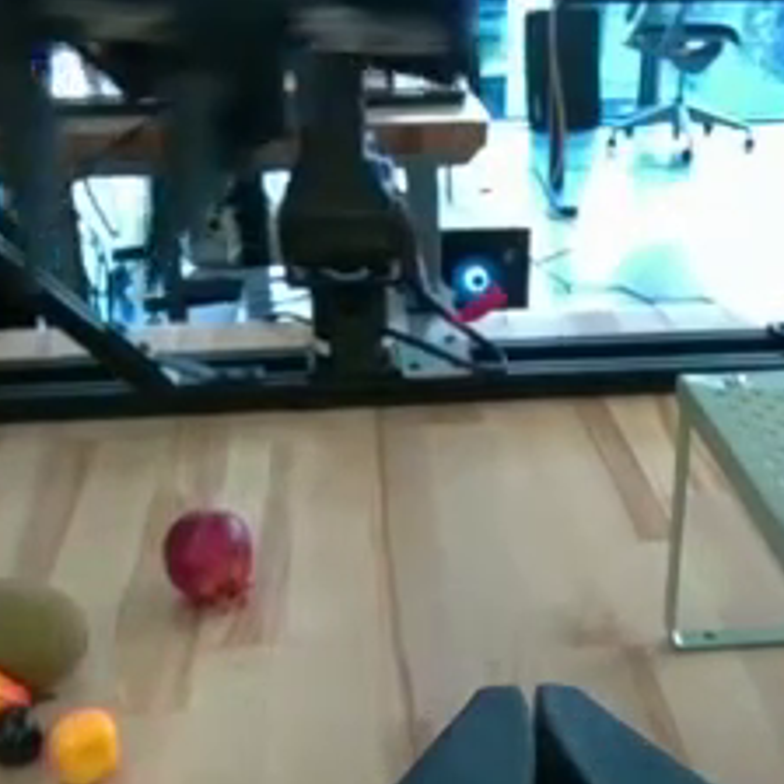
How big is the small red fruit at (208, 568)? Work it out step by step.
Real size: about 4.8 cm
Edges: (208, 512), (208, 607)
Size in pixels = 607 - 512 = 95 px
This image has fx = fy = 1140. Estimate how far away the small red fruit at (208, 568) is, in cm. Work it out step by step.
Depth = focal length * real size / size in pixels = 1140 * 4.8 / 95 = 57.6 cm
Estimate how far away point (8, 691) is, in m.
0.497
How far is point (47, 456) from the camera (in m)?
0.747
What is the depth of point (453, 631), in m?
0.573
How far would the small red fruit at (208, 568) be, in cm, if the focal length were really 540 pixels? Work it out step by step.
Depth = focal length * real size / size in pixels = 540 * 4.8 / 95 = 27.3 cm
